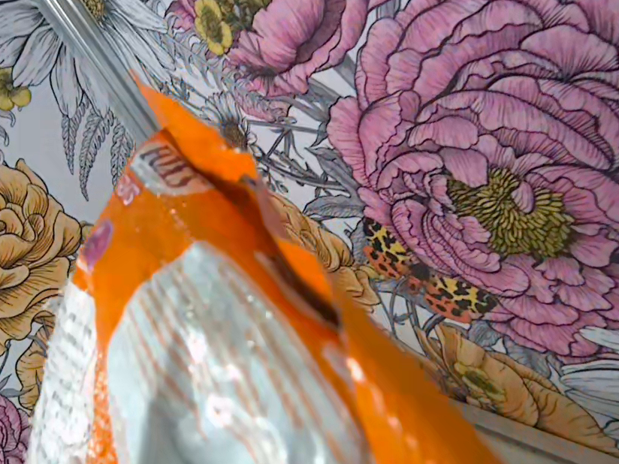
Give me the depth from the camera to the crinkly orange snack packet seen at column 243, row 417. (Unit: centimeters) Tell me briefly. 7.0 cm or so.
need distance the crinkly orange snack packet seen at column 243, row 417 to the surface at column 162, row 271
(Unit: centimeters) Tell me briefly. Approximately 2.5 cm.
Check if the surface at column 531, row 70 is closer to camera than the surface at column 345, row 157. yes
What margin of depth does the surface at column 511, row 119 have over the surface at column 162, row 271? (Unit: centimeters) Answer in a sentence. It's 35.3 cm deeper.
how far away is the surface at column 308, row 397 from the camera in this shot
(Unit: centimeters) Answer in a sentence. That's 7.1 cm.
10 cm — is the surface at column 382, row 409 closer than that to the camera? yes
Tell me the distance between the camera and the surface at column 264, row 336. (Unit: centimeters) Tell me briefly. Depth: 7.4 cm.
